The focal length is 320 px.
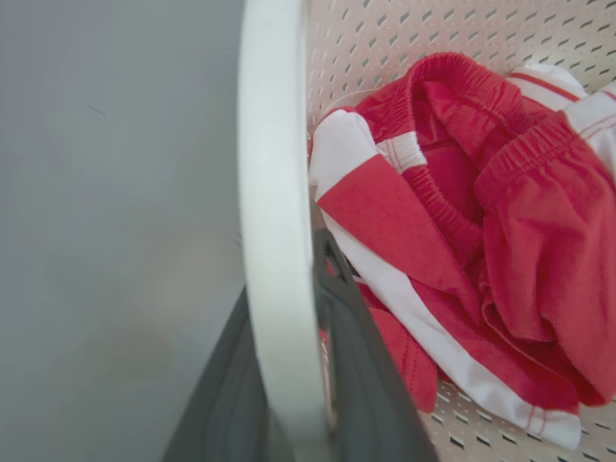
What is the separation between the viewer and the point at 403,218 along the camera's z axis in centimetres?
16.2

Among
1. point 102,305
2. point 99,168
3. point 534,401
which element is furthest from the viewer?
point 99,168

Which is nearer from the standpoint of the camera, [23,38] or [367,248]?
[367,248]

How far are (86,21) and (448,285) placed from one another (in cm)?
40.1

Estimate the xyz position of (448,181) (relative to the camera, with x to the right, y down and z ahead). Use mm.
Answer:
(82, -29, 185)

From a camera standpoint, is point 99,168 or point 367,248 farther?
point 99,168

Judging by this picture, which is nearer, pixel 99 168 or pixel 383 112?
pixel 383 112

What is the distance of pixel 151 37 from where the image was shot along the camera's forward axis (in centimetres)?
29.9

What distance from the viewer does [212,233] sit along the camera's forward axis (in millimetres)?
318

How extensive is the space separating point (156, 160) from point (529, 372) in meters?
0.337

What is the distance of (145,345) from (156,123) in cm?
21.2

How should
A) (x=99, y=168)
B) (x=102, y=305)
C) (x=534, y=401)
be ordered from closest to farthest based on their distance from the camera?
(x=534, y=401) → (x=102, y=305) → (x=99, y=168)

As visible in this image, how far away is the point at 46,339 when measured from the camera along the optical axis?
246 millimetres

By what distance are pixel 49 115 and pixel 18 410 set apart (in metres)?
0.271

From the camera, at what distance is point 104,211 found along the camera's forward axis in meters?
0.298

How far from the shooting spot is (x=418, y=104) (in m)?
0.193

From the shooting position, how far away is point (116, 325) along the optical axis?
0.257m

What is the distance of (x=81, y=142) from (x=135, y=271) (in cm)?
14.7

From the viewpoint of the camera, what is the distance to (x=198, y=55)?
0.307 metres

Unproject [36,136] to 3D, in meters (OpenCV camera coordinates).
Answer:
(-0.273, -0.095, 0.289)

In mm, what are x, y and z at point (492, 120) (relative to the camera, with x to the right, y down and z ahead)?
(104, -63, 179)

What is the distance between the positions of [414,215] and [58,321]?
29.1 centimetres

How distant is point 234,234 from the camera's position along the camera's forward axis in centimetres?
31.7
